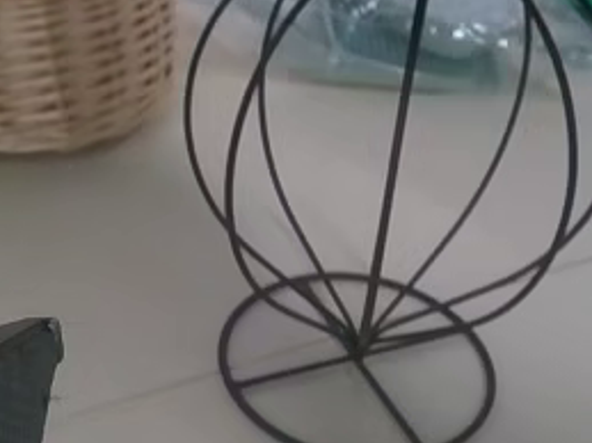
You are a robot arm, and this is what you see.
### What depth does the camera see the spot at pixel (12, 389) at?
0.088 meters.

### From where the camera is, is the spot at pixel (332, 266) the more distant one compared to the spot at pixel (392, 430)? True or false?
True.

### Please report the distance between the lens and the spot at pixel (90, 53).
0.479 meters.

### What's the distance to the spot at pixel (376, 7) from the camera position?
0.622 meters.

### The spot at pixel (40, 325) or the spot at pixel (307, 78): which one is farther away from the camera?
The spot at pixel (307, 78).

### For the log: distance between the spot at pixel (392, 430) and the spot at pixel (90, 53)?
0.256 meters.

